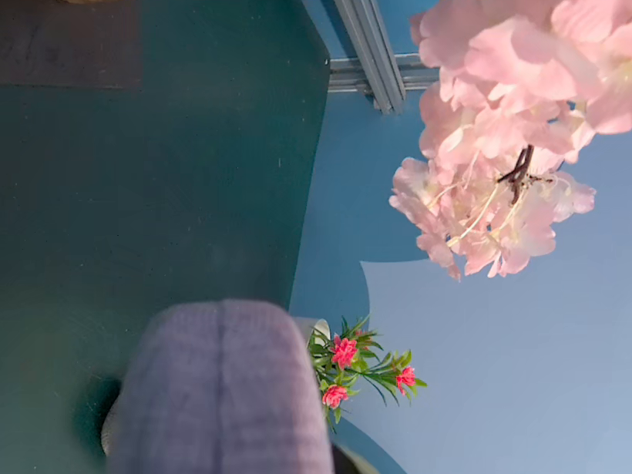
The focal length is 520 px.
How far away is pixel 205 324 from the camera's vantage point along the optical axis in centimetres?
8.3

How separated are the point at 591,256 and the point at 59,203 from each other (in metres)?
0.609

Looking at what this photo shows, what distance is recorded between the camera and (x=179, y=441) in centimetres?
6.9

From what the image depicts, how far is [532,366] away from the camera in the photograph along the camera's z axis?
684 mm

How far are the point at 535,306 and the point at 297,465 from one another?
677mm

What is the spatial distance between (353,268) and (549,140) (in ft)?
1.639

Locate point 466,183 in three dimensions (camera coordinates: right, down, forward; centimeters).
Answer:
(8.5, -2.7, 34.5)

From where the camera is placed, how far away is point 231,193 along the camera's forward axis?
1.733ft

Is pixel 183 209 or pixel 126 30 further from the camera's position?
pixel 183 209

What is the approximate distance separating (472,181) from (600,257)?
41.7 centimetres

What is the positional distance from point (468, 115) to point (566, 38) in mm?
84

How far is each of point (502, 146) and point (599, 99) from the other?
0.198ft

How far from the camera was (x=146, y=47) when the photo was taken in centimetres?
38.2

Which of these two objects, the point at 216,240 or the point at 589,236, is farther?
the point at 589,236

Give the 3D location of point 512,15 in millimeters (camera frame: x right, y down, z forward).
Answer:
(58, -63, 187)

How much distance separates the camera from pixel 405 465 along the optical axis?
2.286 ft

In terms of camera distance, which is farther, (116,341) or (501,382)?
(501,382)

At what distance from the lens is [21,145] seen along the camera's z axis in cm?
28.3

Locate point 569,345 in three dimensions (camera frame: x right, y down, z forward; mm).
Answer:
(286, 126, 679)

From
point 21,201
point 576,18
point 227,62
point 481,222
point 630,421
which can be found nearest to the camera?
point 576,18

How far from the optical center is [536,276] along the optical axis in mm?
699

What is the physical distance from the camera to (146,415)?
0.235 ft

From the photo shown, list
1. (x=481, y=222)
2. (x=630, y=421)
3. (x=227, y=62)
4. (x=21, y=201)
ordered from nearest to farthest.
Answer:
(x=21, y=201) < (x=481, y=222) < (x=227, y=62) < (x=630, y=421)
